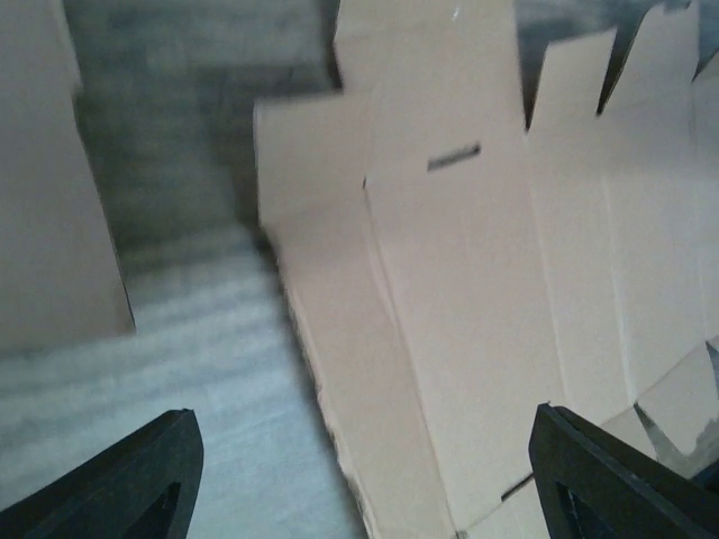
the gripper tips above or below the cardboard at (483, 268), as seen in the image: Below
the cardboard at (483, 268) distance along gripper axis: 0.12 m
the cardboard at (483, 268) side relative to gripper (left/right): Right
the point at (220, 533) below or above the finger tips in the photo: Below
